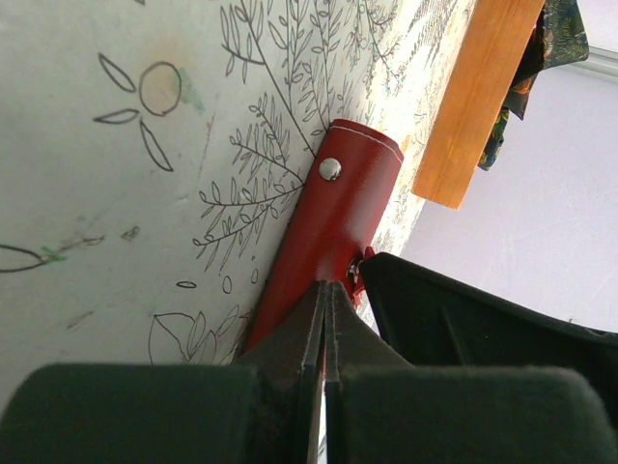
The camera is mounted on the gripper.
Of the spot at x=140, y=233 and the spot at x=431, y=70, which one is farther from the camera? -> the spot at x=431, y=70
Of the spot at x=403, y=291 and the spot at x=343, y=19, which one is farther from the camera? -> the spot at x=403, y=291
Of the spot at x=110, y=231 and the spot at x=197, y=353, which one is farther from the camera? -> the spot at x=197, y=353
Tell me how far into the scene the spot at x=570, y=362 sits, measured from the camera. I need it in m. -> approx. 0.112 meters
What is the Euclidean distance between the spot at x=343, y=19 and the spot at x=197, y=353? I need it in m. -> approx. 0.094 meters
